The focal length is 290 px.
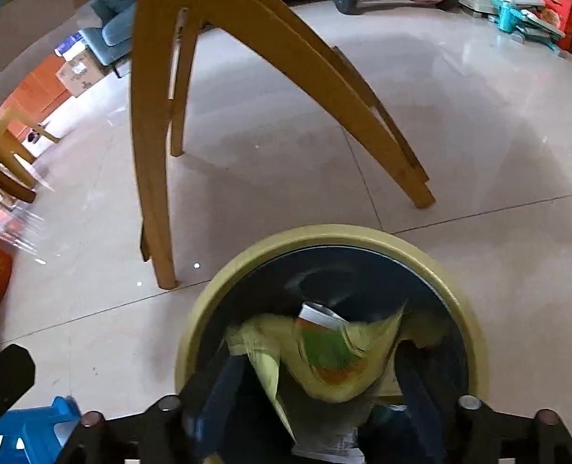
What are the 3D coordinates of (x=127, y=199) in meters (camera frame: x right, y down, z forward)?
(-0.410, -0.097, 0.669)

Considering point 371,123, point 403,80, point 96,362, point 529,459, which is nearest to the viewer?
point 529,459

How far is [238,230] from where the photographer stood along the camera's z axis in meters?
0.572

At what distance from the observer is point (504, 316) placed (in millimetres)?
413

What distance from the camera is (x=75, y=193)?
29.06 inches

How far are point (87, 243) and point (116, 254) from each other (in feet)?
0.423

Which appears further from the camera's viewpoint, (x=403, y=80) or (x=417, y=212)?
(x=403, y=80)

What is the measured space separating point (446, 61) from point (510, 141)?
430 millimetres

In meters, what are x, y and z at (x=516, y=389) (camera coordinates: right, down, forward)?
(0.417, 0.274, 0.346)

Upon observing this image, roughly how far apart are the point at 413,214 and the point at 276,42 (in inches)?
16.68

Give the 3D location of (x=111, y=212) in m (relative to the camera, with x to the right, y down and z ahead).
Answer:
(-0.452, -0.065, 0.659)

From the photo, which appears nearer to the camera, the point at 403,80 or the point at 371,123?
the point at 371,123

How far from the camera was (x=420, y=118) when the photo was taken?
65.8cm

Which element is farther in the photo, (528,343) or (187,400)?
(528,343)

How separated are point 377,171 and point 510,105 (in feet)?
1.985

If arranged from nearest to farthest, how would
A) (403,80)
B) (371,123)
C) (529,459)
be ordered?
(529,459) < (371,123) < (403,80)

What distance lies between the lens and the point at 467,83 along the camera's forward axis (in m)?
0.729

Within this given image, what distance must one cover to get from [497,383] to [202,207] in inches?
27.11

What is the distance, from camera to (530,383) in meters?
0.341

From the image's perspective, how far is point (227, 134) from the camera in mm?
718

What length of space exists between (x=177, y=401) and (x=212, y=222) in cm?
53.5

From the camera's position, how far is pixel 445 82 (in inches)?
28.90

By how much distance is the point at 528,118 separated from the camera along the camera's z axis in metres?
0.637
